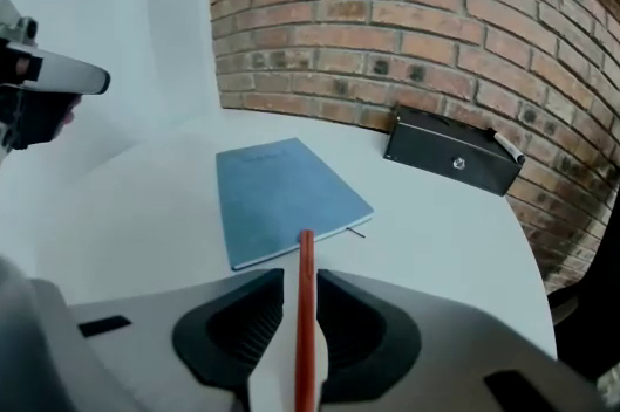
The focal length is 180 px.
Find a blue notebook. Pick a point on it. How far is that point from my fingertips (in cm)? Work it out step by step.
Where the fingertips would meet: pixel (289, 269), depth: about 10.7 cm
Blue notebook: pixel (276, 190), depth: about 22.3 cm
Forward = object depth - fingertip depth = 22.3 - 10.7 = 11.6 cm
Right of the fingertips: about -2.3 cm
Down from the fingertips: about -4.8 cm
Total distance = sqrt(forward^2 + right^2 + down^2) = sqrt(11.6^2 + (-2.3)^2 + (-4.8)^2) = 12.8 cm
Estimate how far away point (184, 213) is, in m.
0.190
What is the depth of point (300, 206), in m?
0.200
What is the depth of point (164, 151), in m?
0.319
